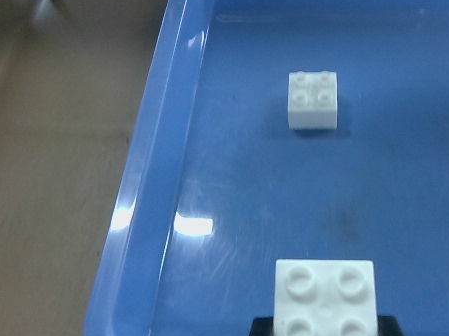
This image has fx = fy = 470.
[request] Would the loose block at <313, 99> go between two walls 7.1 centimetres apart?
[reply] Yes
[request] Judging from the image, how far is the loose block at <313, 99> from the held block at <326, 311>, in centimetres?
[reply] Taking depth into account, the loose block at <313, 99> and the held block at <326, 311> are 18 centimetres apart.
